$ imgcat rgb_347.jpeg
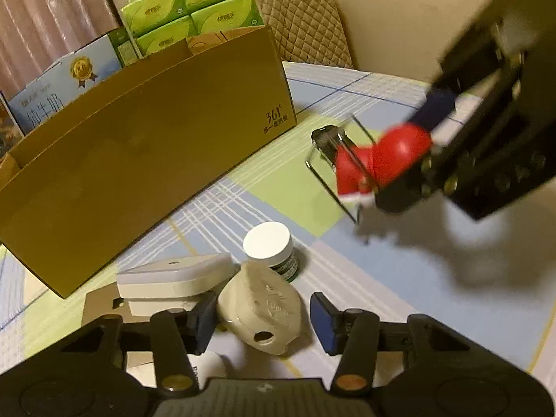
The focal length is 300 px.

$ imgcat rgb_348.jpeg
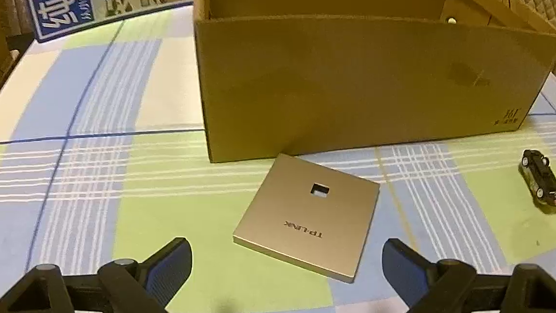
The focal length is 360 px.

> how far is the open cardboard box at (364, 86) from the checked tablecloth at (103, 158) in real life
Approximately 227 millimetres
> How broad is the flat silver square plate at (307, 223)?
Approximately 86 millimetres
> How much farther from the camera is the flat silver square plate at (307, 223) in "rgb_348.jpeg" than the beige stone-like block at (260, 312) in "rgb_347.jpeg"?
110 millimetres
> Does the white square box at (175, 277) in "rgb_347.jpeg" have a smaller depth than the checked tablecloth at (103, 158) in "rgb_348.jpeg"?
Yes
